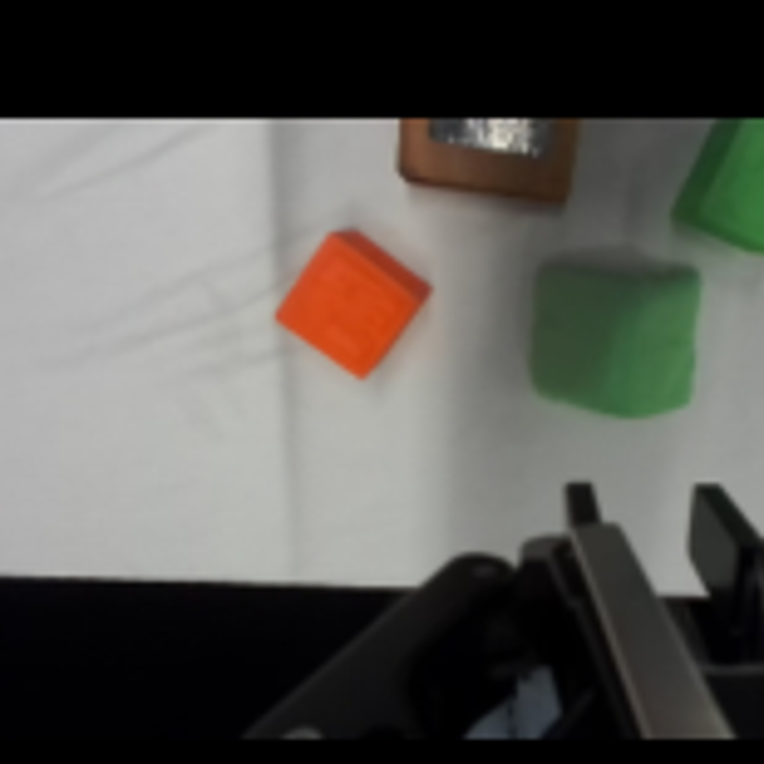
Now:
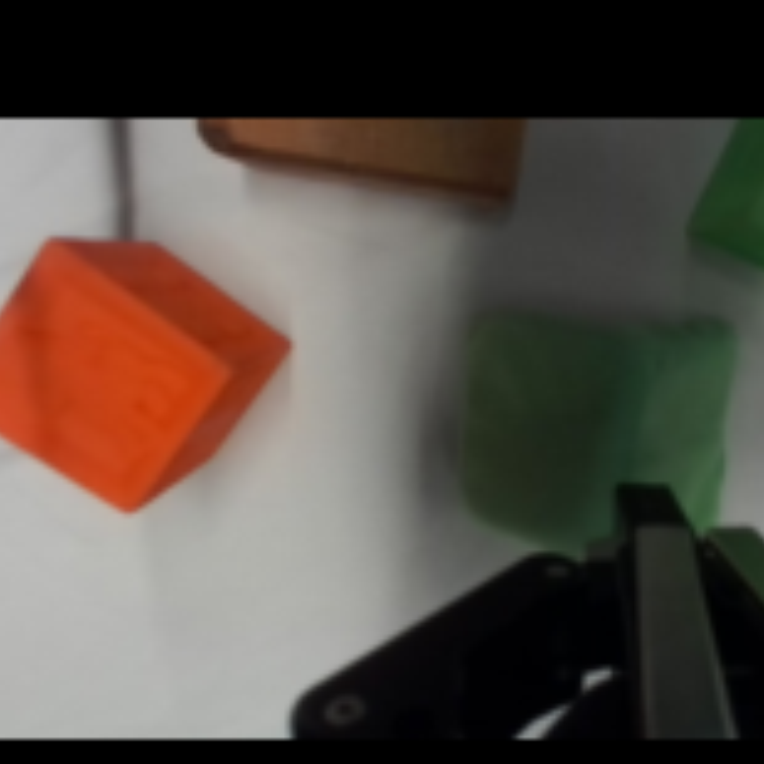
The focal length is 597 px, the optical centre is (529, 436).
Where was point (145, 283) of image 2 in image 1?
[368, 254]
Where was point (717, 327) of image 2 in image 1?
[688, 274]
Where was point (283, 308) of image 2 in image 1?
[428, 267]
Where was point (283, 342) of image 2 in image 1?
[428, 287]
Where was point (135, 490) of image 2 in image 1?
[364, 365]
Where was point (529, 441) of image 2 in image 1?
[575, 343]
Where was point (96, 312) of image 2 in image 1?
[350, 270]
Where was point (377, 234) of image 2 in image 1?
[483, 222]
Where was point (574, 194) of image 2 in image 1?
[601, 195]
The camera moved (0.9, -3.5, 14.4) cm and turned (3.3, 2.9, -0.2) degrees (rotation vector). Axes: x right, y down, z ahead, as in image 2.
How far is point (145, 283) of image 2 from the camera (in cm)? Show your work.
Match in image 1: (368, 254)
Lens distortion: small
With the camera's turn undone = (368, 254) rotated by (-3.3, -2.9, 0.2) degrees = (339, 288)
Shift in x = 339 - 145 = 194 px
Pixels from centre = 339 - 529 = -190 px
Depth = (focal length * move right - pixels from centre * move ahead) / shift = (597 * 0.9 - (-190) * 14.4) / 194 = (537.3 - (-2736)) / 194 = 3273.3 / 194 = 16.9 cm
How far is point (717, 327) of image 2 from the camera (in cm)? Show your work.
Match in image 1: (688, 274)
Lens distortion: small
With the camera's turn undone = (688, 274) rotated by (-3.3, -2.9, 0.2) degrees = (655, 313)
Shift in x = 655 - 717 = -62 px
Pixels from centre = 655 - 529 = 126 px
Depth = (focal length * move right - pixels from centre * move ahead) / shift = (597 * 0.9 - 126 * 14.4) / (-62) = (537.3 - 1814.4) / (-62) = -1277.1 / (-62) = 20.6 cm
